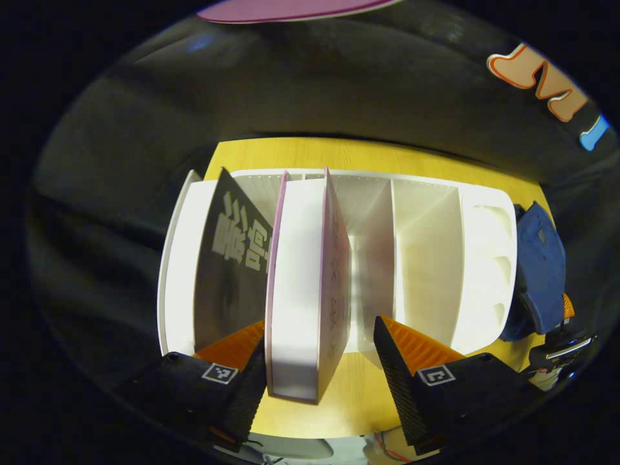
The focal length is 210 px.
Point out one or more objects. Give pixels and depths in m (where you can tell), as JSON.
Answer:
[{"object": "wooden table", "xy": [369, 155], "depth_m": 0.405}, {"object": "pink-edged book", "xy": [305, 284], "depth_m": 0.111}, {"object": "dark-covered book", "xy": [234, 258]}, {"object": "white bookshelf", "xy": [479, 258], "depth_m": 0.187}]

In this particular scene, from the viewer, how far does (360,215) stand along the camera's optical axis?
0.920ft

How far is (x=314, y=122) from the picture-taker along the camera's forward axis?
1.165 feet

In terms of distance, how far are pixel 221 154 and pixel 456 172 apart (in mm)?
565

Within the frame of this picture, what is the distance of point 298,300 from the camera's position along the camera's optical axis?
108 millimetres

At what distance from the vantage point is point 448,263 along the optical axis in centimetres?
20.0

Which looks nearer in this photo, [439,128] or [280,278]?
[280,278]

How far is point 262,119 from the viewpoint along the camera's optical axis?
34.4 centimetres

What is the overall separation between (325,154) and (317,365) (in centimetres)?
40.6

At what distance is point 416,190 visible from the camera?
214 mm

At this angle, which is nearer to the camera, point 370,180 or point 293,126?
point 370,180

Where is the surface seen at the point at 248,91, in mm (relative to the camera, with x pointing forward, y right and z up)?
(253, -109, 261)

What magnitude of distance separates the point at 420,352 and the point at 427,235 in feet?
0.70

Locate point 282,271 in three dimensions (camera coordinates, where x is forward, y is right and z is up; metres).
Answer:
(0.116, -0.016, -0.025)

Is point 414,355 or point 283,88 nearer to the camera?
point 414,355

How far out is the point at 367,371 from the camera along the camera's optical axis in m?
0.27

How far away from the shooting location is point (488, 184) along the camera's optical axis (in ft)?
1.36

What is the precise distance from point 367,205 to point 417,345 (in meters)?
0.20
